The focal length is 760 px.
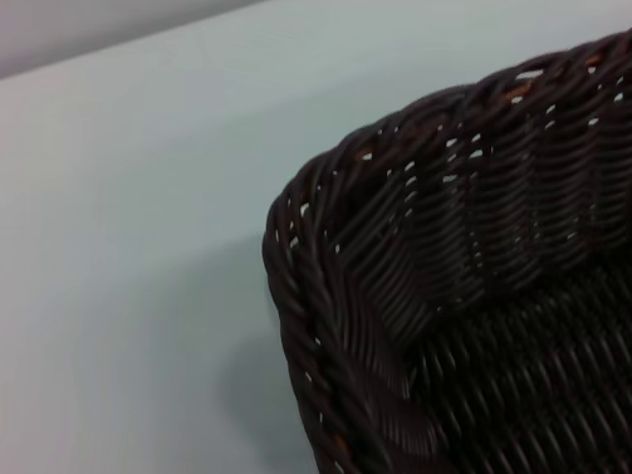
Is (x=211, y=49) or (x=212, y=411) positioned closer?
(x=212, y=411)

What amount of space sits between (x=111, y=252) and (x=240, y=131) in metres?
0.086

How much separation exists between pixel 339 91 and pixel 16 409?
207mm

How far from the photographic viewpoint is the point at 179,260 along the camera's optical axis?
337mm

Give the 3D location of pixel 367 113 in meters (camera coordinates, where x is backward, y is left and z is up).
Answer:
(-0.369, -0.025, 0.059)

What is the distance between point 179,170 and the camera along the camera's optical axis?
0.362 meters

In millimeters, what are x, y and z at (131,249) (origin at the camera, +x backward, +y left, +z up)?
(-341, 83, -6)

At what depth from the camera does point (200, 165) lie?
363mm

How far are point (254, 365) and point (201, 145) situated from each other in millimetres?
117

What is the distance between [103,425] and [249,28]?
21.8 cm

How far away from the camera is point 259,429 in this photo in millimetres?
295

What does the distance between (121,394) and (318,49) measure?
7.81 inches

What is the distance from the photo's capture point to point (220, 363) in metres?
0.310

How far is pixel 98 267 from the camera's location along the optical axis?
1.109 feet

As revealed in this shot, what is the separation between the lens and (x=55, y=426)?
30.2cm

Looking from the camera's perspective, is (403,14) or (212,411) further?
(403,14)

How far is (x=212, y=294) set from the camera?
327 millimetres

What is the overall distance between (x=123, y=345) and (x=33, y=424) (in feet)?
0.152

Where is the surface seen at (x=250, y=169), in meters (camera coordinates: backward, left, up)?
(-0.360, 0.031, 0.032)

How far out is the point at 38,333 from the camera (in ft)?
1.062
